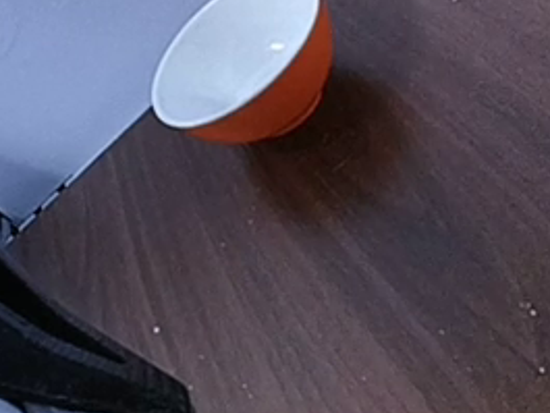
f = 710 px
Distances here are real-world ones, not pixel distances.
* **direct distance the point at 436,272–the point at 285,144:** 14.1 centimeters.
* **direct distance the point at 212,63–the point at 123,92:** 18.4 centimeters.
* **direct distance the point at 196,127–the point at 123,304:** 11.8 centimeters.
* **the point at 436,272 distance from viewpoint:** 29.9 centimeters.
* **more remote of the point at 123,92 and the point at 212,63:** The point at 123,92.
